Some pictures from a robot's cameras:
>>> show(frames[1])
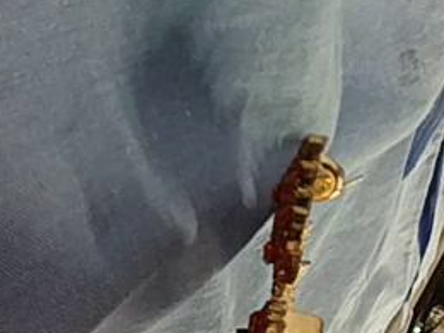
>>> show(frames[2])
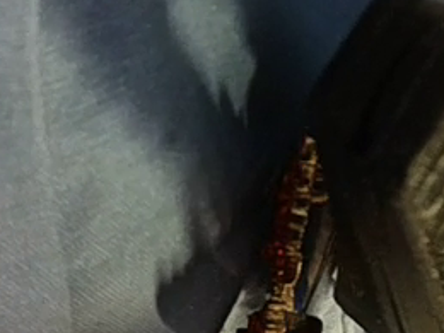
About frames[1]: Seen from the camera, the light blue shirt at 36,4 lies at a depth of 2.9in.
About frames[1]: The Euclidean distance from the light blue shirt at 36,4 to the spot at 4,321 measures 2.1in.
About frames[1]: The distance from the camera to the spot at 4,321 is 3.6in.
